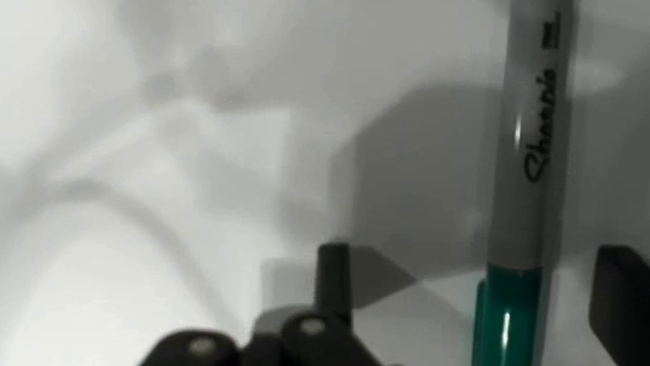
**Question:** Depth to the white table at (60,290), please. (Unit: cm) Leave out the unit.
**Answer:** 17.4

**Question:** Can you tell how far point (22,273) is from the camera, in cm? Leave out the unit.
**Answer:** 17.4

**Question:** How far is point (645,275) from me, looking through this camera, in cm? Leave out the unit.
**Answer:** 14.2

**Question:** Guess how far point (471,44) is from the lens. (Unit: cm) Leave out the unit.
**Answer:** 15.5

**Question:** Point (574,218) — depth, in cm? Leave out the unit.
**Answer:** 16.1

**Question:** Judging from the image, how far is point (363,45) from the white table at (60,290), in cm? Leave out the unit.
**Answer:** 9.5

**Question:** Need depth of point (568,53) from the camera. (Unit: cm) Leave out the unit.
**Answer:** 15.3

